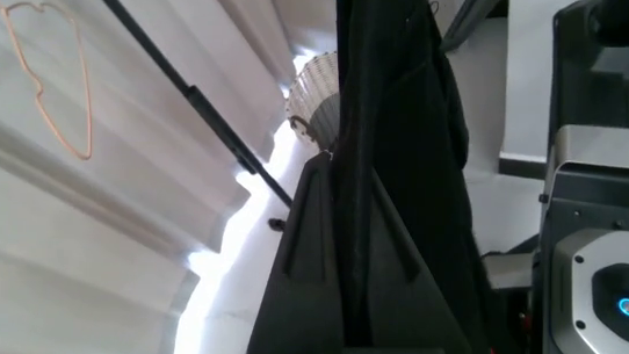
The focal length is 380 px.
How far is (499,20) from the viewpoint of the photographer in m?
1.568

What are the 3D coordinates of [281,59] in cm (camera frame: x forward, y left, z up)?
(164.9, 14.5, 51.5)

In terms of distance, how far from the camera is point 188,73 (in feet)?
4.007

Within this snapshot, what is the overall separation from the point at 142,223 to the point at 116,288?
197mm

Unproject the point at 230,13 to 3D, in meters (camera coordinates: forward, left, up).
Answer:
(1.340, 0.303, 0.590)

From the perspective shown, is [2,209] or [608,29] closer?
[608,29]

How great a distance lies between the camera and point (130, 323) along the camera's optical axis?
1113 mm

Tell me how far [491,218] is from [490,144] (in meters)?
0.289

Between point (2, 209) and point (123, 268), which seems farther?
point (123, 268)

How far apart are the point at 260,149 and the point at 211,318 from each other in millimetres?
678

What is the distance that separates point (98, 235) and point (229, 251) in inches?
17.24

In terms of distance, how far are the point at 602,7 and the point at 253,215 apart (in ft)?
3.689

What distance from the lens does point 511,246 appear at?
1081mm

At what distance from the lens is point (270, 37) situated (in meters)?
1.563

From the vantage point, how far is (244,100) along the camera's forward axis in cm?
146.9

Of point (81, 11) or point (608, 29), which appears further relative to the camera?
point (81, 11)

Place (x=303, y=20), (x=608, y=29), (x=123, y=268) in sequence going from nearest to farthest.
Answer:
(x=608, y=29), (x=123, y=268), (x=303, y=20)

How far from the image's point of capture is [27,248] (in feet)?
2.805

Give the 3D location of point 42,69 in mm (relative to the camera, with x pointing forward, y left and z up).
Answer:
(840, 630, 250)

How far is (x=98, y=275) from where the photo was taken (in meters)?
1.010

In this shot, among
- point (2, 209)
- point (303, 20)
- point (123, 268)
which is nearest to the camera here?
point (2, 209)

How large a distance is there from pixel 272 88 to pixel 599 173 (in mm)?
1359

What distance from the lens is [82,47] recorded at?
3.003 ft
